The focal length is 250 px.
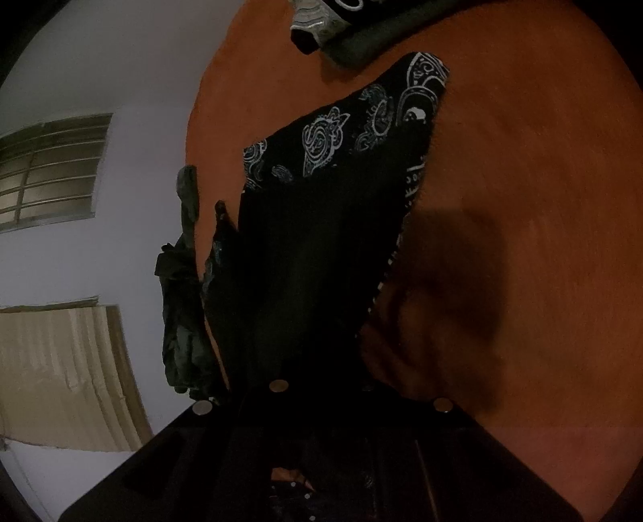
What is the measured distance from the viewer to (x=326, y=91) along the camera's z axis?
0.199m

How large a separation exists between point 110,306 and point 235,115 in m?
0.854

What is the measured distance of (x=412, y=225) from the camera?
157mm

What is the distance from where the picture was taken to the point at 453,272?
138 millimetres

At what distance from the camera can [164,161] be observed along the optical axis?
859 millimetres

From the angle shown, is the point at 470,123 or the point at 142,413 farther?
the point at 142,413

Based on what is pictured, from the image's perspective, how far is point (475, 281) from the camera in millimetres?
126

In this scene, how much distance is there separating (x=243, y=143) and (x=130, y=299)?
817 millimetres

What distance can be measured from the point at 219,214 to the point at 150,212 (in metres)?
0.650

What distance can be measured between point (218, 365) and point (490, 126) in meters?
0.826

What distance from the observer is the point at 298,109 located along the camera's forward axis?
236mm

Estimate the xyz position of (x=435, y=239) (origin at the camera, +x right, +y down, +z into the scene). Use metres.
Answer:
(0.073, -0.019, 0.146)

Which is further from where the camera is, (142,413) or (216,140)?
(142,413)

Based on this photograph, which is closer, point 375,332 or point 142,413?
point 375,332

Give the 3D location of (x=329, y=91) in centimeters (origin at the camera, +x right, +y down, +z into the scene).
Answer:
(0.8, -17.3, 19.4)

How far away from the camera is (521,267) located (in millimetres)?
102

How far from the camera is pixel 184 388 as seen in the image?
2.443 ft

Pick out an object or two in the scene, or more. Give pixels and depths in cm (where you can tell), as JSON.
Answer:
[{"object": "barred window", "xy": [48, 172]}, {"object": "dark grey roll", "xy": [382, 36]}, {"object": "dark green garment", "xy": [181, 301], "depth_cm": 74.9}]
